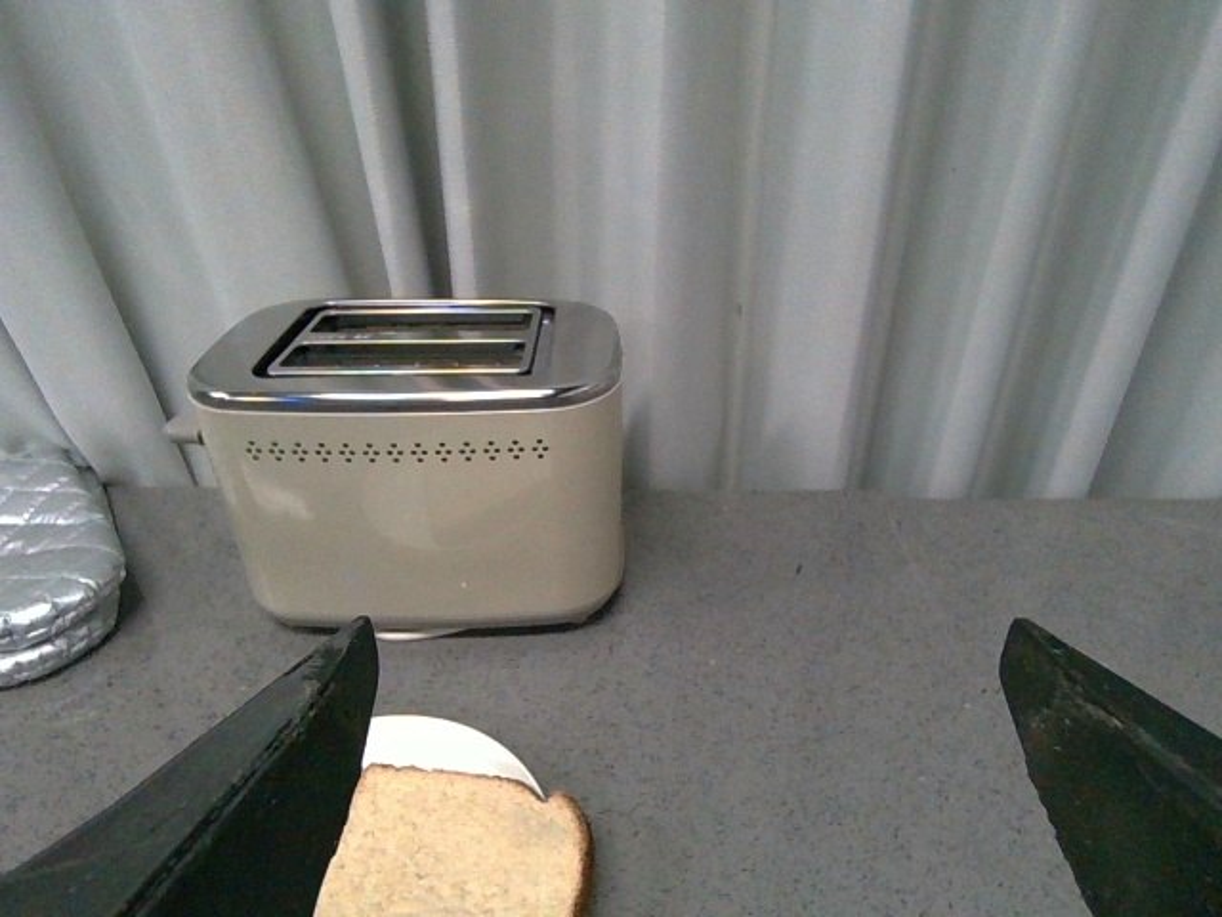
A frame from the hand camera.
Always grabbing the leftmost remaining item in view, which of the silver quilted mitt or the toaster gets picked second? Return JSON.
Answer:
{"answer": "the toaster"}
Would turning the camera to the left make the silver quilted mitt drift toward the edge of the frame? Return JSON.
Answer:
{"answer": "no"}
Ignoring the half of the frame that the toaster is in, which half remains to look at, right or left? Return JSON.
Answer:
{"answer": "right"}
